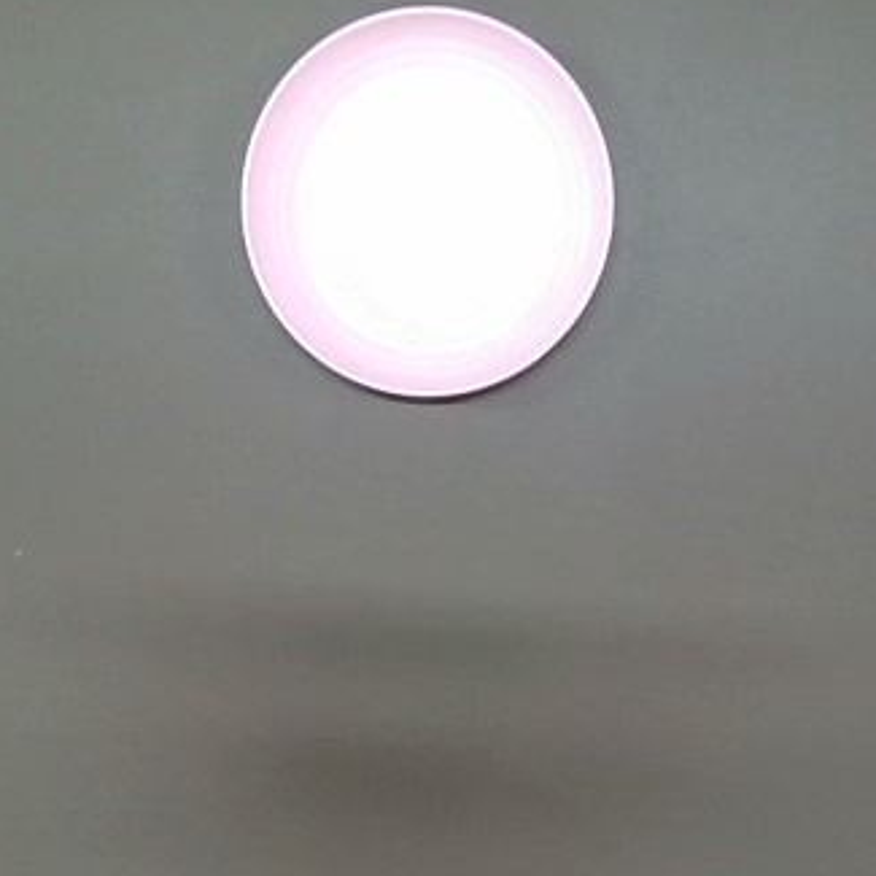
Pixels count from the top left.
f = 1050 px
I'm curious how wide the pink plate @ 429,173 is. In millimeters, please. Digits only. 197
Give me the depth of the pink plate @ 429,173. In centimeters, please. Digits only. 56.0
